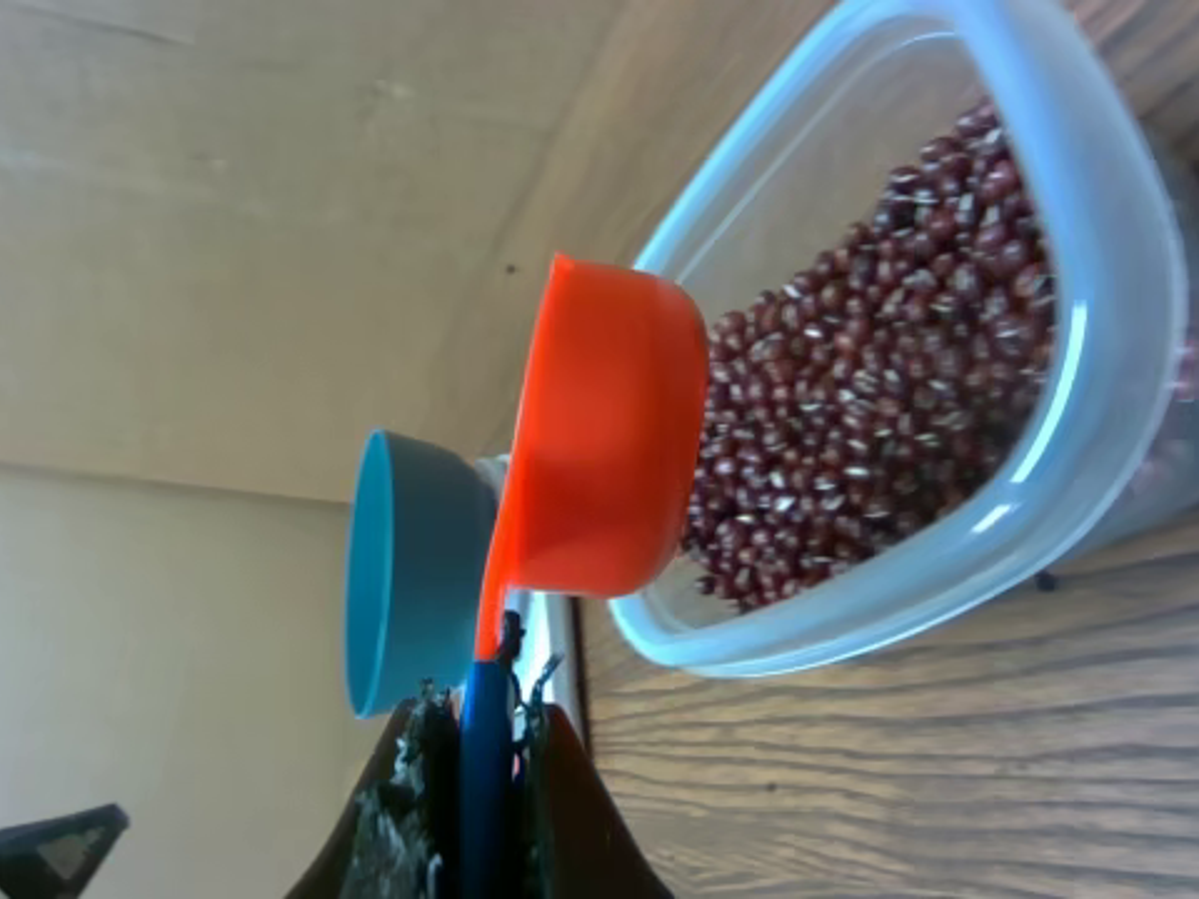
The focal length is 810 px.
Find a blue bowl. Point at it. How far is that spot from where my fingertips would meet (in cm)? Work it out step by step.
Where the fingertips would meet: at (506, 743), depth: about 9.5 cm
Blue bowl: at (423, 498), depth: about 42.0 cm
Ahead = object depth - fingertip depth = 42.0 - 9.5 = 32.5 cm
Right of the fingertips: about -4.4 cm
Down from the fingertips: about -0.8 cm
Total distance = sqrt(ahead^2 + right^2 + down^2) = sqrt(32.5^2 + (-4.4)^2 + (-0.8)^2) = 32.8 cm
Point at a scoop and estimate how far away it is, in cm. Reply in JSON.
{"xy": [618, 365], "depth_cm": 12.7}
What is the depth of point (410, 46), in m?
0.49
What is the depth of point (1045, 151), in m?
0.12
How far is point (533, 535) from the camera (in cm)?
12.8
